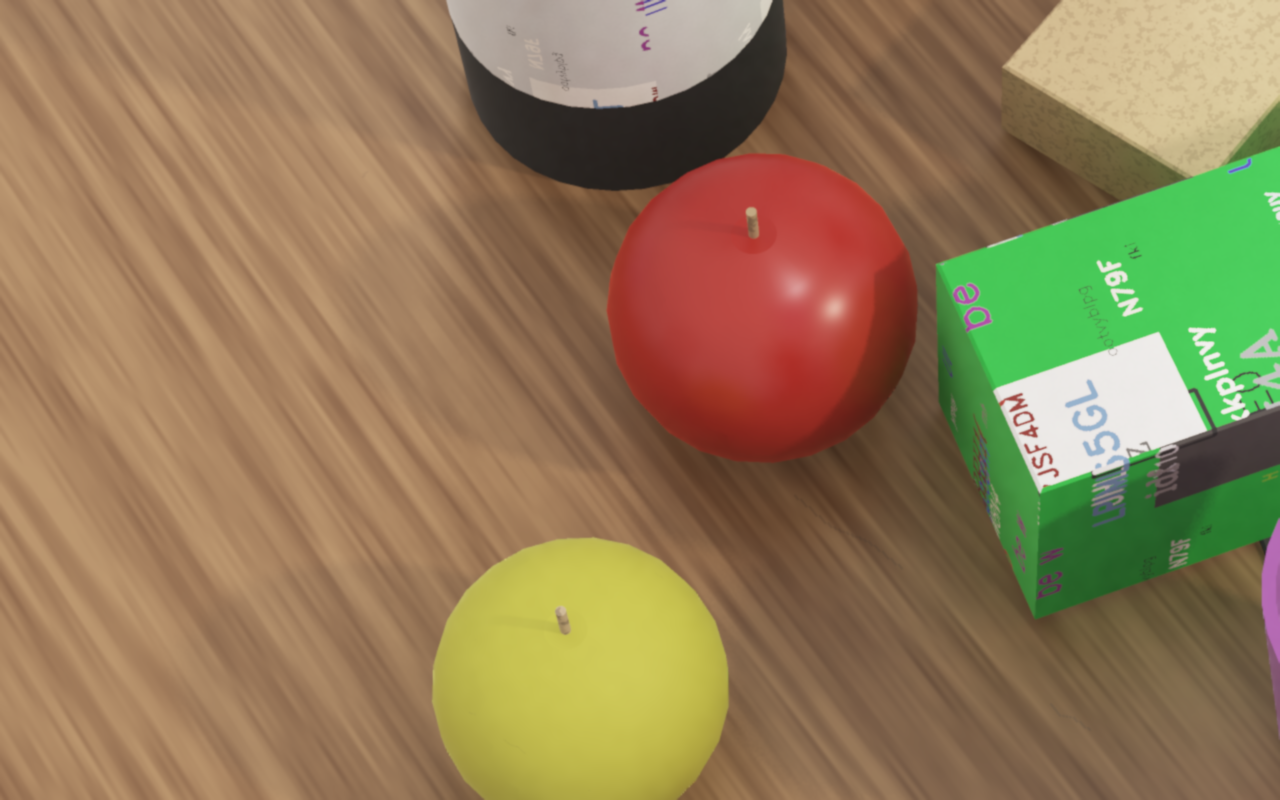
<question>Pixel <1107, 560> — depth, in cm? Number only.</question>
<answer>77.0</answer>
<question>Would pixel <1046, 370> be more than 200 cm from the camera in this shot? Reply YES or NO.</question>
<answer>NO</answer>
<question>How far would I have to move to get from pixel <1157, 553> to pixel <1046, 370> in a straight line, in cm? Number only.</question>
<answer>6.5</answer>
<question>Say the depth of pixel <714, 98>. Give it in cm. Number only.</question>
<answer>83.4</answer>
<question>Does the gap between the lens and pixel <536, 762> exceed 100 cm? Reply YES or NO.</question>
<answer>NO</answer>
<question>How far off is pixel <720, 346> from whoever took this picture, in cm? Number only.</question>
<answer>76.1</answer>
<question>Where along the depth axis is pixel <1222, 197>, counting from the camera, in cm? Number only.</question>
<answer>75.7</answer>
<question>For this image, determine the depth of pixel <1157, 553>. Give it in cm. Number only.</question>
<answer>77.6</answer>
